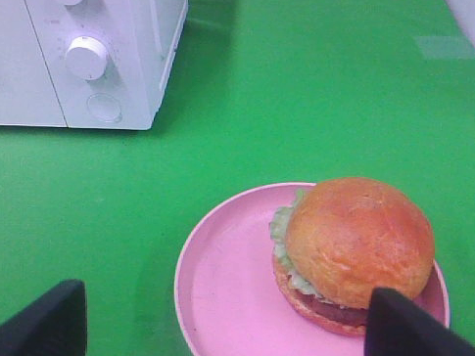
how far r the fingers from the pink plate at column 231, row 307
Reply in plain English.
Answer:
The distance from the fingertips to the pink plate at column 231, row 307 is 273 mm.
